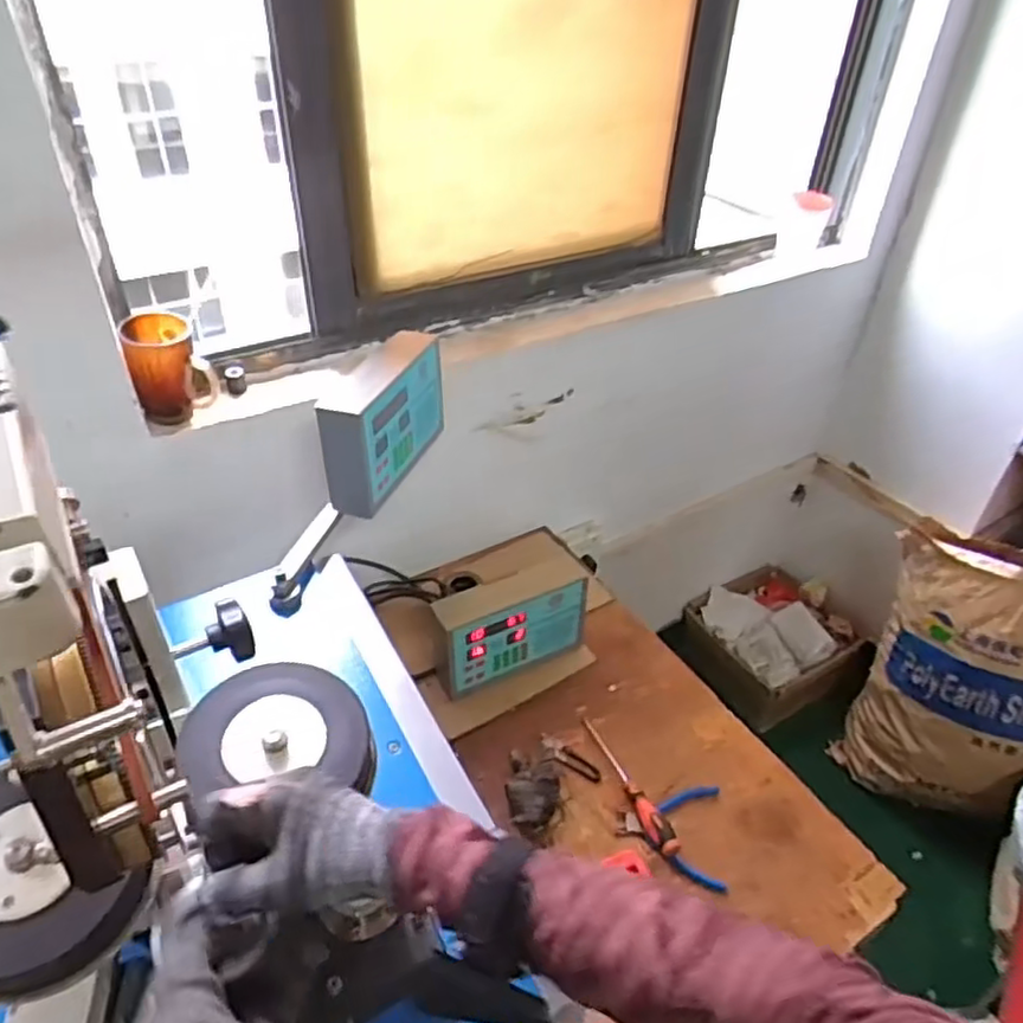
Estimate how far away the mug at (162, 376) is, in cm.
93.2
